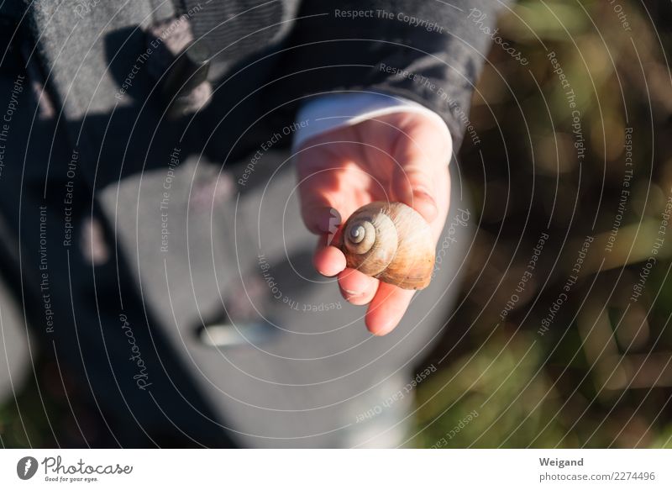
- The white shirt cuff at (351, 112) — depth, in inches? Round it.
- 13 inches
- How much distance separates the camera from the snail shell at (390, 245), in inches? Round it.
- 12 inches
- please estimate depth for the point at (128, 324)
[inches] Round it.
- 14 inches
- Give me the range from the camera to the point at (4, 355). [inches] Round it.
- 14 inches
